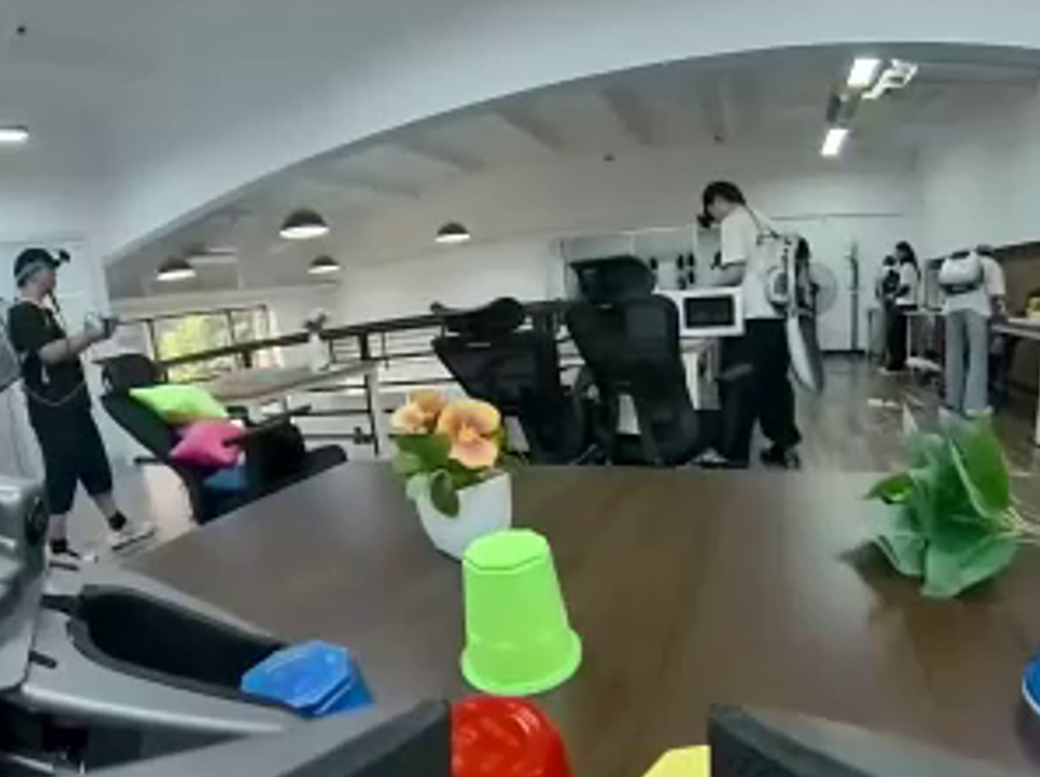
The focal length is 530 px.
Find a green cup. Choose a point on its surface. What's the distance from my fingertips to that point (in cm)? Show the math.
Where the fingertips would meet: at (544, 705), depth ≈ 10.7 cm
Green cup: at (523, 649), depth ≈ 28.5 cm
Ahead = object depth - fingertip depth = 28.5 - 10.7 = 17.8 cm
Right of the fingertips ≈ -2.3 cm
Down from the fingertips ≈ 5.5 cm
Distance = sqrt(ahead^2 + right^2 + down^2) = sqrt(17.8^2 + (-2.3)^2 + 5.5^2) = 18.8 cm
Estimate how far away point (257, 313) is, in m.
4.79
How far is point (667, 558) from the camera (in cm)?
43.2
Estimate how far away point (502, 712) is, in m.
0.17
